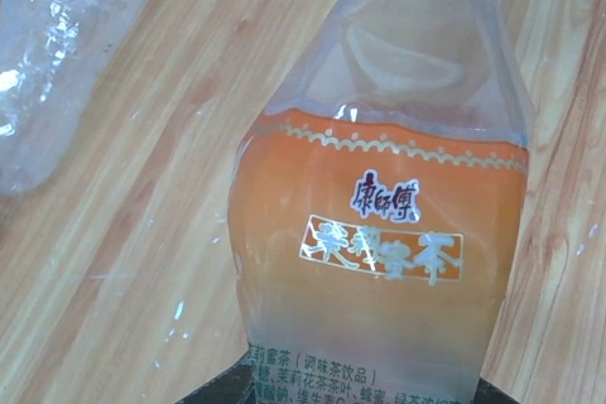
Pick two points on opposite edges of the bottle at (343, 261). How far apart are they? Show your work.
Real span ≈ 4.2 cm
Endpoints: (233, 251), (508, 278)
Span in pixels = √((508 − 233)² + (278 − 251)²) = 276 px
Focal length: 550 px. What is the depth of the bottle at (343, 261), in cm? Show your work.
Depth = focal length × real span ÷ span in pixels = 550 × 4.2 ÷ 276 = 8.4 cm
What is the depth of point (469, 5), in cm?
9.4
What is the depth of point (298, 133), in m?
0.08
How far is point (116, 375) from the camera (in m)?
0.25
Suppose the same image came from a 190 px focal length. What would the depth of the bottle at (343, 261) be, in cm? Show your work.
Depth = focal length × real span ÷ span in pixels = 190 × 4.2 ÷ 276 = 2.9 cm
